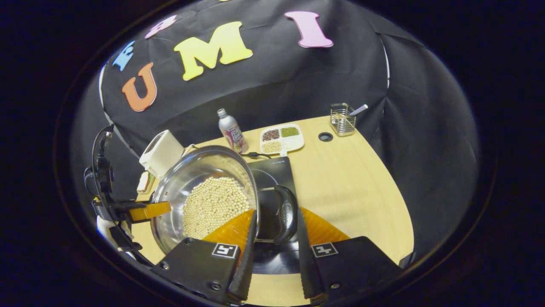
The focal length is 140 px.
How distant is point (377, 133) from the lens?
71.7 centimetres

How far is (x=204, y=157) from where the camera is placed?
0.801 ft

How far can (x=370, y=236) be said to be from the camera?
190 mm

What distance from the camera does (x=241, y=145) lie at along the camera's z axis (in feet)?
1.614

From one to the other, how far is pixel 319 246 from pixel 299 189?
0.277m

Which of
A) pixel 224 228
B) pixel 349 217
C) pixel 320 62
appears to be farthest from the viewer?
pixel 320 62

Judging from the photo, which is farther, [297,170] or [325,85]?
[325,85]

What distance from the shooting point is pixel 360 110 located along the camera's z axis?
0.333 m

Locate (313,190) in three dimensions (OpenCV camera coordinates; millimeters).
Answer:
(101, 98, 323)

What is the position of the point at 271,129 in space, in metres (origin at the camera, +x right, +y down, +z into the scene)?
(-0.006, -0.126, 0.556)

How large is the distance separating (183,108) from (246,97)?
351mm

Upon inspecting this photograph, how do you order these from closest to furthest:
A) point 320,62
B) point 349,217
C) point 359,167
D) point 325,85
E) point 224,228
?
point 224,228 < point 349,217 < point 359,167 < point 320,62 < point 325,85

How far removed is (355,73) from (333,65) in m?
0.129

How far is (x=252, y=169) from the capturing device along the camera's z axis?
372 mm

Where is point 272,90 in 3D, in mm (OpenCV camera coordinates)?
(-3, -336, 553)

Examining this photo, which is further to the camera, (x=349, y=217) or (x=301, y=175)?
(x=301, y=175)

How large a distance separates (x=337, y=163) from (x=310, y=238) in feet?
1.078

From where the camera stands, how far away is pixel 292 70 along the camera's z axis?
18.88 inches

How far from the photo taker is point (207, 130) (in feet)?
2.264

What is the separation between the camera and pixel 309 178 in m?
0.354

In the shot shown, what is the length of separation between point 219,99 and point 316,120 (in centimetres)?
45.8

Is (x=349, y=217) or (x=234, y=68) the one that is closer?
(x=349, y=217)

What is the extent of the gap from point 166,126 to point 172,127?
0.044 m
